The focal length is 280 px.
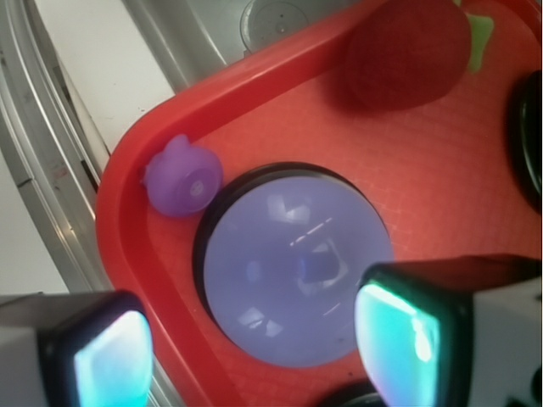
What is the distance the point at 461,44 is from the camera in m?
0.104

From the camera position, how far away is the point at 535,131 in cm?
13.6

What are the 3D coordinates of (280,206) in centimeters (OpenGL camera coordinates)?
(0.9, 0.0, -10.9)

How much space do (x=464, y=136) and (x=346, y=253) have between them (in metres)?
0.106

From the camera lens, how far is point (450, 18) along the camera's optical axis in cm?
10.1

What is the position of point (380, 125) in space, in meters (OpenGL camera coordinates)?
(0.066, 0.044, -0.148)

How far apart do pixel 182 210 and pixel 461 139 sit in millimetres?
153

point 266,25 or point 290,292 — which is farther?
point 266,25

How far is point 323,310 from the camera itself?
4.31 inches

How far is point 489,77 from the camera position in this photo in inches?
5.90

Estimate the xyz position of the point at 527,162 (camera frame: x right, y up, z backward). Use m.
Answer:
(0.149, 0.025, -0.140)

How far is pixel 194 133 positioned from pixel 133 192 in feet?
0.133

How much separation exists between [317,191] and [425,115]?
0.090m

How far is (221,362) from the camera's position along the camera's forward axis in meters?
0.142

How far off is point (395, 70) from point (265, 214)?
0.081 m

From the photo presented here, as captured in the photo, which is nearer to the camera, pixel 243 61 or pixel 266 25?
pixel 243 61

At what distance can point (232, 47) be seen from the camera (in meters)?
0.174

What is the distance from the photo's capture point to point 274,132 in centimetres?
14.5

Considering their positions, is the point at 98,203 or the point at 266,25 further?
the point at 266,25

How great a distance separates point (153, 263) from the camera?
0.136 m

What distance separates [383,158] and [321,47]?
0.064 metres
